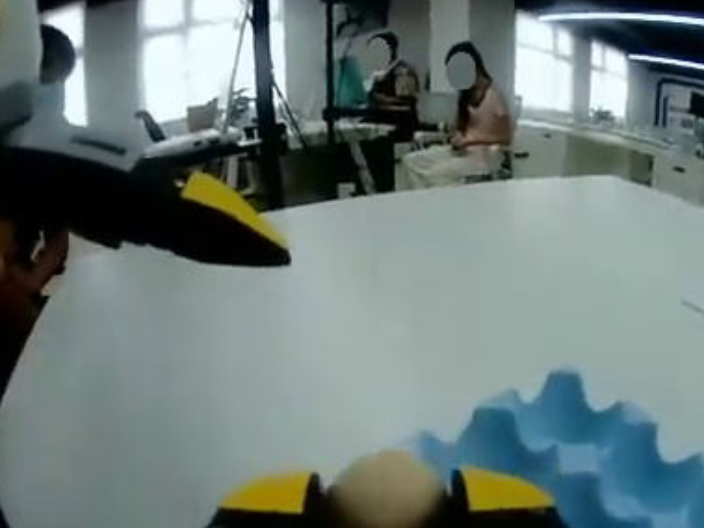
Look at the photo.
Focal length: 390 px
Need depth of the white table located at (493, 296) from the camera. Give it in m. Digits only. -> 0.300
Hey, which is nearer the camera, the blue egg tray located at (660, 521) or the spot at pixel (565, 101)? -> blue egg tray located at (660, 521)
how about the spot at pixel (623, 450), is it farther than 0.2 m from the camera
Return a boolean. -> False
Taking the spot at pixel (281, 341) as the reference, how far behind it is the spot at pixel (314, 132) in depth (m)? Digits only. -> 1.650
In this image, is the spot at pixel (221, 58) over 2 m away from the camera? Return a boolean. -> True
